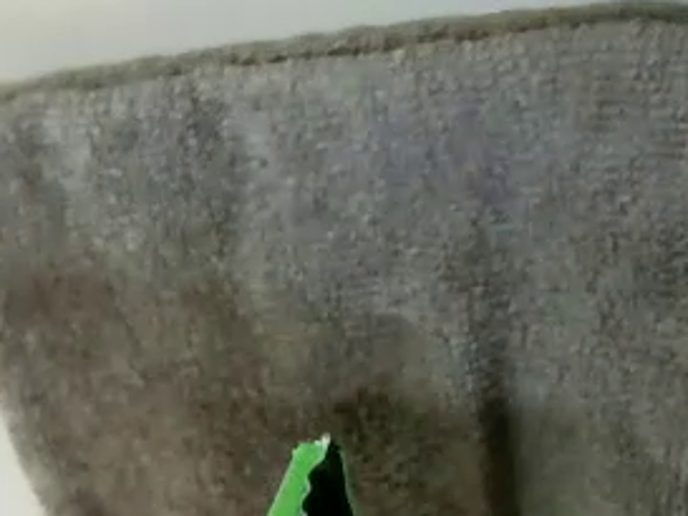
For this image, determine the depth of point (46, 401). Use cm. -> Approximately 17.9cm
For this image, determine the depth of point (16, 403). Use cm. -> Approximately 18.1cm
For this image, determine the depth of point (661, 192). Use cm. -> Approximately 11.9cm
